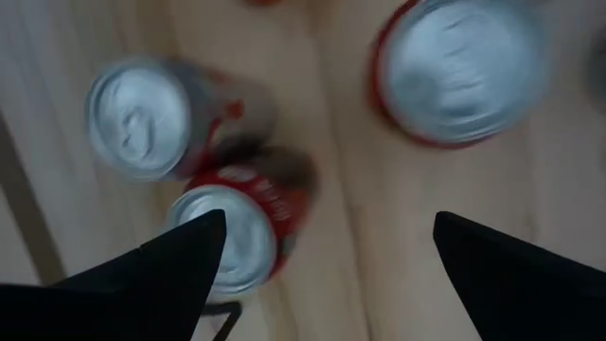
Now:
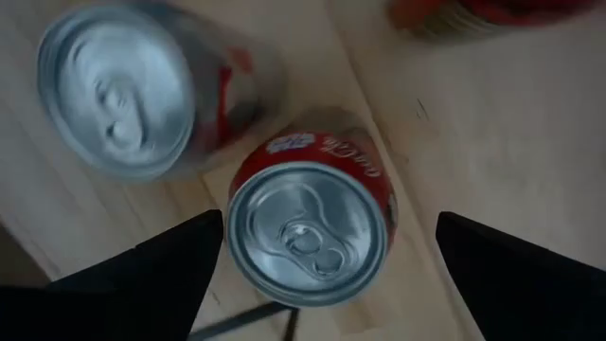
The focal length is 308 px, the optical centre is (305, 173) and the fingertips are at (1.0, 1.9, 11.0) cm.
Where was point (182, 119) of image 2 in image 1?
[178, 145]
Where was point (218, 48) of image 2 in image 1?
[216, 101]
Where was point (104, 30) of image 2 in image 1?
[138, 78]
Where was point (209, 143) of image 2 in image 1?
[193, 165]
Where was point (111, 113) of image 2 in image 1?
[130, 131]
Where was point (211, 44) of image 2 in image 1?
[212, 97]
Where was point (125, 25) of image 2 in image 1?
[153, 77]
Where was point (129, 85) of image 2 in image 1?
[147, 116]
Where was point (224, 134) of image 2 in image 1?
[206, 160]
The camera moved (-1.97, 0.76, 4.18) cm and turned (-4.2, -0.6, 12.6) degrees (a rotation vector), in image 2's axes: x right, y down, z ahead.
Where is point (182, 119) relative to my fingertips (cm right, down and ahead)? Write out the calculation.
Match in image 1: (178, 145)
Lens distortion: small
Corrected for the turn = (178, 145) rotated by (4.2, 0.6, -12.6) degrees = (175, 151)
Disparity in y = 151 - 119 = 32 px
Pixels from centre = 151 - 173 = -22 px
Depth = (focal length · move down - pixels from centre · move ahead) / disparity = (308 · 0.76 - (-22) · 4.18) / 32 = (234.08 - (-91.96)) / 32 = 326.04 / 32 = 10.2 cm
Right of the camera = (x - centre x) · depth / focal length = (182 - 305) · 10.2 / 308 = -4.1 cm
Down from the camera = (y - centre y) · depth / focal length = (119 - 173) · 10.2 / 308 = -1.8 cm
From the fingertips = (right, down, depth) - fingertips = (-4.1, -1.8, 10.2) - (1.0, 1.9, 11.0) = (-5.1, -3.7, -0.8) cm
If I closed now, would that point be between the fingertips? no
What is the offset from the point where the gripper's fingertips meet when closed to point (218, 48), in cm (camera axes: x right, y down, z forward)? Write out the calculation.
Match in image 1: (216, 101)
Lens distortion: small
Corrected for the turn = (216, 101) rotated by (4.2, 0.6, -12.6) degrees = (202, 99)
Disparity in y = 99 - 48 = 51 px
Pixels from centre = 99 - 173 = -74 px
Depth = (focal length · move down - pixels from centre · move ahead) / disparity = (308 · 0.76 - (-74) · 4.18) / 51 = (234.08 - (-309.32)) / 51 = 543.4 / 51 = 10.7 cm
Right of the camera = (x - centre x) · depth / focal length = (218 - 305) · 10.7 / 308 = -3.0 cm
Down from the camera = (y - centre y) · depth / focal length = (48 - 173) · 10.7 / 308 = -4.3 cm
From the fingertips = (right, down, depth) - fingertips = (-3.0, -4.3, 10.7) - (1.0, 1.9, 11.0) = (-4.0, -6.2, -0.3) cm
If I closed now, would that point be between the fingertips? no
